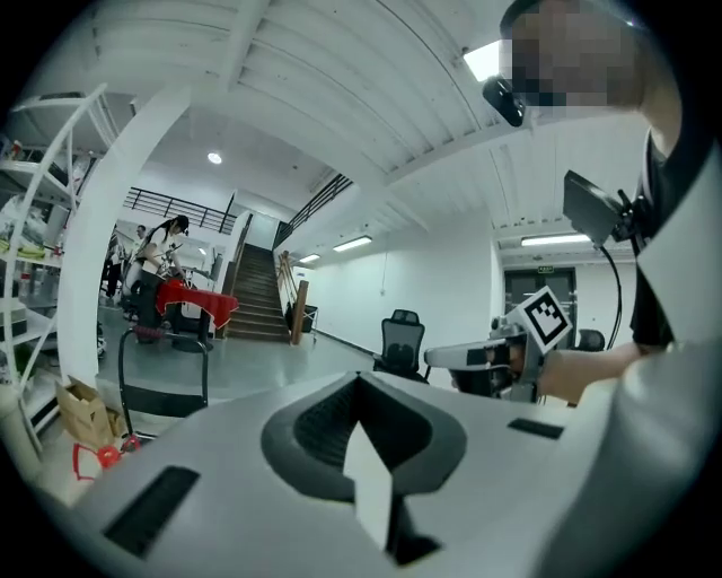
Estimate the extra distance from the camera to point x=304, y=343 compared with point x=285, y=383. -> Approximately 1.74 metres.
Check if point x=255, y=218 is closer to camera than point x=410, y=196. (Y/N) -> N.
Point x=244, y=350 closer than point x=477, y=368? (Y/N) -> N.
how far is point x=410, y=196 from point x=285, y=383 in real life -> Approximately 2.82 metres.
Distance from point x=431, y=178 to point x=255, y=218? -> Approximately 7.91 metres.
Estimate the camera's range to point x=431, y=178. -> Approximately 1.83 metres.
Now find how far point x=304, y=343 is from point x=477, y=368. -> Approximately 3.47 metres.
